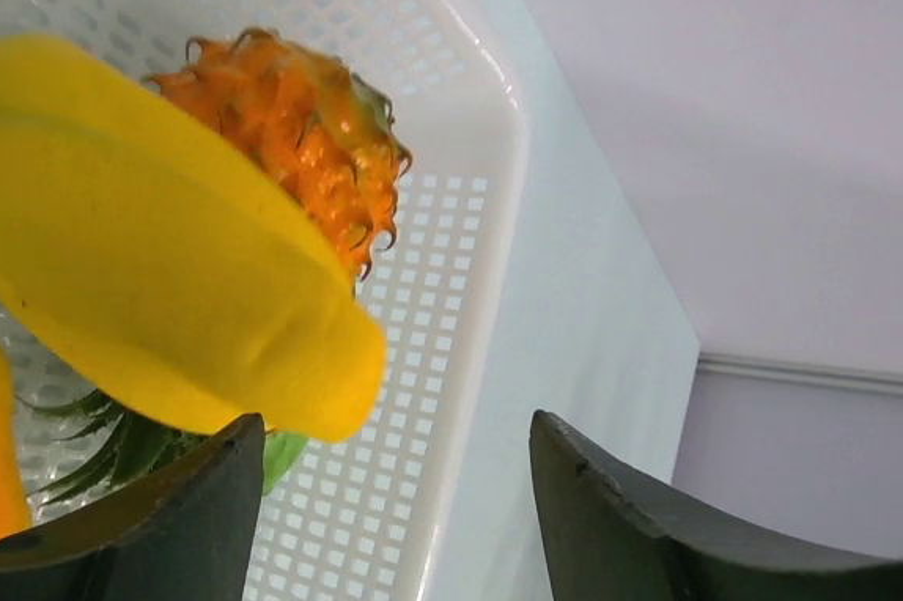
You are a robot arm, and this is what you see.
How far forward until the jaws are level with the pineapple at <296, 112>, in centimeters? 10.7 centimeters
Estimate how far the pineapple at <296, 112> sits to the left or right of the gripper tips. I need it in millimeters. left by 31 millimeters
